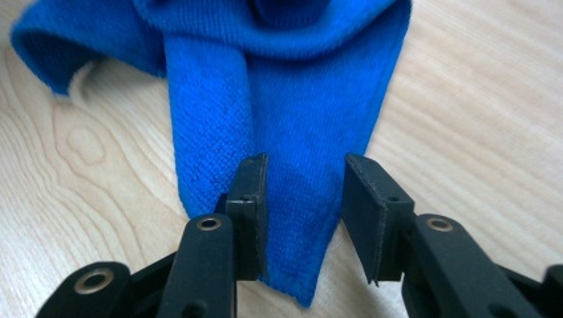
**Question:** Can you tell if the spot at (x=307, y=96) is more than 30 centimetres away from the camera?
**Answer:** nope

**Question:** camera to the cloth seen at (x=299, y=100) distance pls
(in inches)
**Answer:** 5.4 inches

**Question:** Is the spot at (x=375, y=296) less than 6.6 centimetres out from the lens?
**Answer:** nope

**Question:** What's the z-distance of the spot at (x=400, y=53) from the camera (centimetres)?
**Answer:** 15.1 centimetres

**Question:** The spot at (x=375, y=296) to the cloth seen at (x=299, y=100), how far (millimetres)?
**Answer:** 88 millimetres

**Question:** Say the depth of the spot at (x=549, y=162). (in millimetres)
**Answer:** 121 millimetres

